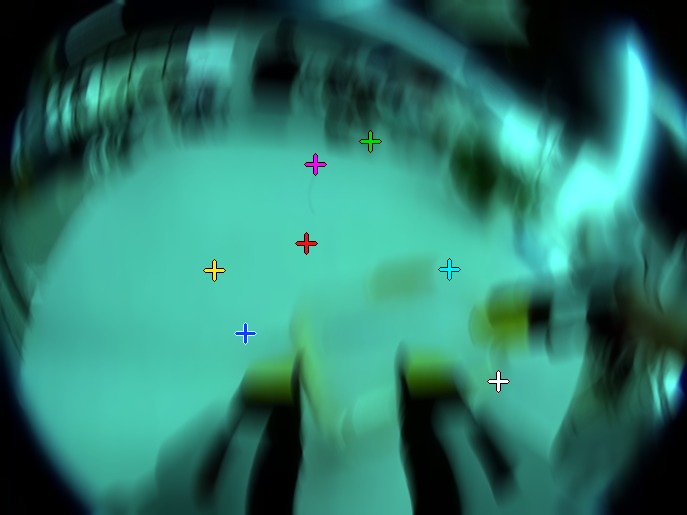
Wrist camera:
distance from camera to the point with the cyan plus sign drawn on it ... 14.2 inches
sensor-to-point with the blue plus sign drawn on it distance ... 7.2 inches
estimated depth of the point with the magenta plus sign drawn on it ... 23.2 inches
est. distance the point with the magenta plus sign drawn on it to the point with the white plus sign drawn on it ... 24.7 inches
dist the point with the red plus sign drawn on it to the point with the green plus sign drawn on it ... 97.9 inches
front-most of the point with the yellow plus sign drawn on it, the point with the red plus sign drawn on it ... the point with the yellow plus sign drawn on it
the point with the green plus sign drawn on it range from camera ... 93.5 inches
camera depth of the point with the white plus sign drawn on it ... 8.0 inches
